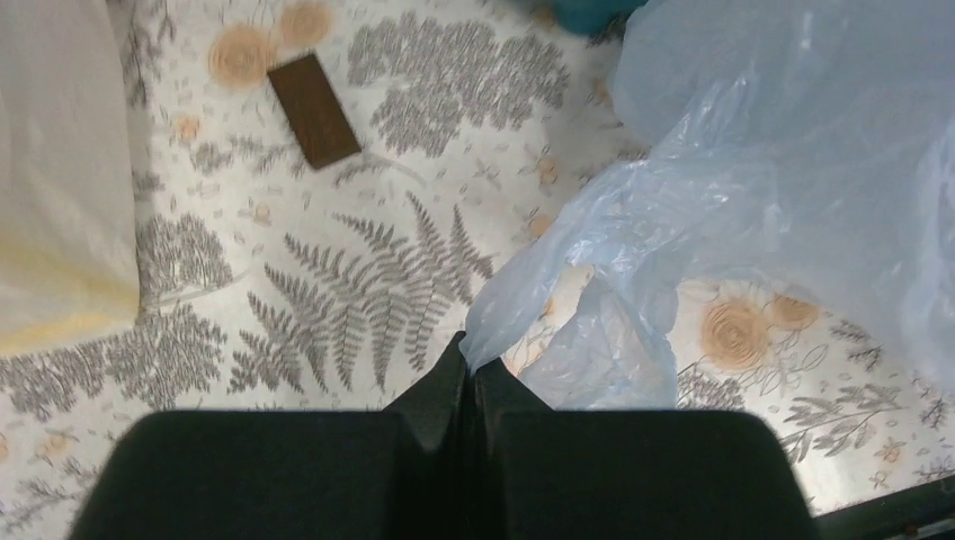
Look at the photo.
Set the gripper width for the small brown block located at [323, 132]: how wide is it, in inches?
About 1.1 in
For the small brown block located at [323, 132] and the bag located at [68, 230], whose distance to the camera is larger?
The small brown block
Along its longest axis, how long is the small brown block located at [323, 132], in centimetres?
About 6.1 cm
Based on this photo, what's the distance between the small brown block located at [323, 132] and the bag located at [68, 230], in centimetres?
About 12.3 cm
